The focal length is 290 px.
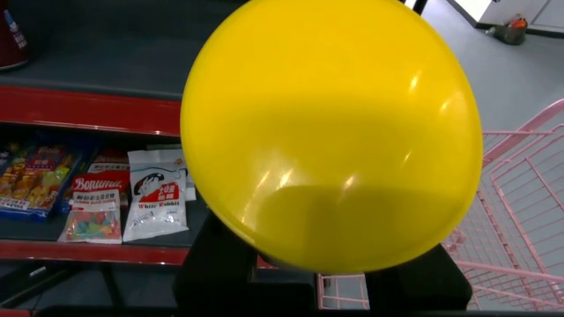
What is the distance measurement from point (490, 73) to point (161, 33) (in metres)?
3.067

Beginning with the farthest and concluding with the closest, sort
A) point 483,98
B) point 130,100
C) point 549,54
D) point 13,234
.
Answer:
point 549,54 > point 483,98 > point 13,234 > point 130,100

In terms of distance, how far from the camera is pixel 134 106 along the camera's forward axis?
31.9cm

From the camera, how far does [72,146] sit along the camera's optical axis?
0.739 metres

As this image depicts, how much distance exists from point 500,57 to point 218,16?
3.291 meters

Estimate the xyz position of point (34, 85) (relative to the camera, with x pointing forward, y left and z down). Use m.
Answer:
(0.312, 0.270, -0.081)

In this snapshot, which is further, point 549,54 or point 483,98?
point 549,54

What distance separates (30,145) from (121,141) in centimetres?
20.3

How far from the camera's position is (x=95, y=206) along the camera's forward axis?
64.5 centimetres

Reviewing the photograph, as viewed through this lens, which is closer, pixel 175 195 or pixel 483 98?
pixel 175 195

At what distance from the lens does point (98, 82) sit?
0.325m

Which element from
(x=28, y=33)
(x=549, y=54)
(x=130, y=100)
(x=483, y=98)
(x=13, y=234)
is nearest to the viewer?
(x=130, y=100)

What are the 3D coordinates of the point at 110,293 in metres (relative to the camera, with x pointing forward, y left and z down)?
(0.925, 0.552, 0.435)

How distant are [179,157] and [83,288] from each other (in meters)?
0.600

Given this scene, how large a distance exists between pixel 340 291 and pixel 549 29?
394.7cm

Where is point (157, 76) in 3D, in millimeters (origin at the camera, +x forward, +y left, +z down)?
(348, 151, -101)

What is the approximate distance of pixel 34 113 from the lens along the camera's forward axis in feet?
1.043

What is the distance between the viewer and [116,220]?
643mm

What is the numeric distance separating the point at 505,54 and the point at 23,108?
3669 millimetres

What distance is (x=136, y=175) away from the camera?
68.8 cm

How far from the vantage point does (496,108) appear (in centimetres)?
231.3

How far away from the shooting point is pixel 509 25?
123.67 inches

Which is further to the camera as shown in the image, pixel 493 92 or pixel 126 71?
pixel 493 92
